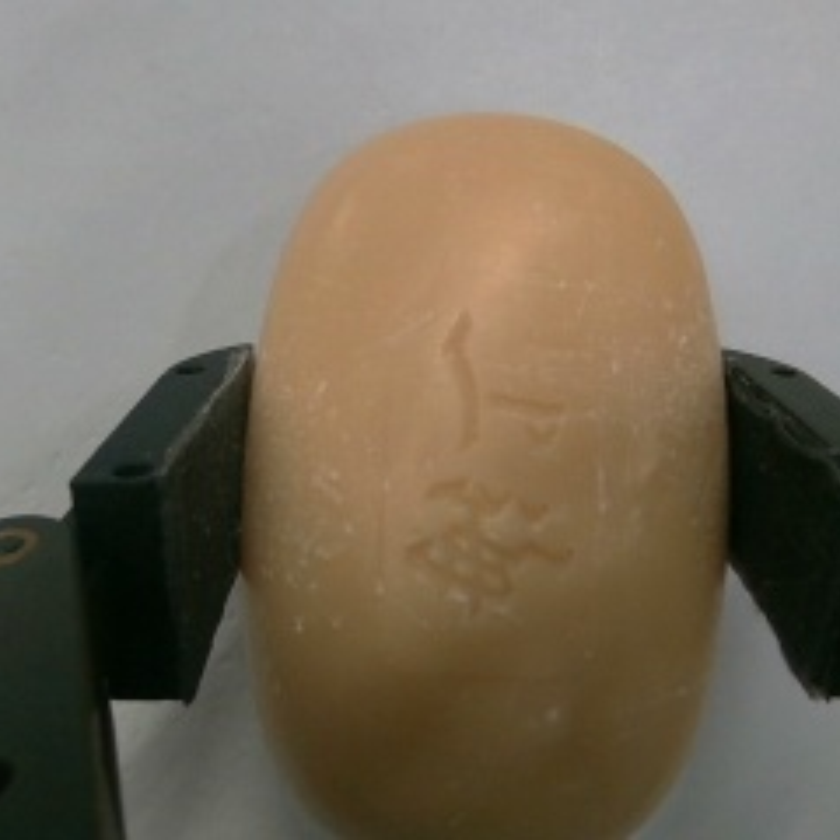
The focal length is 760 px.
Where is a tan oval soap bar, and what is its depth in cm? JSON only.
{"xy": [484, 449], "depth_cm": 7.8}
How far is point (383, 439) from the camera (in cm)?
8.0
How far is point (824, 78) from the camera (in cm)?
12.5
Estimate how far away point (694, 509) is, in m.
0.086
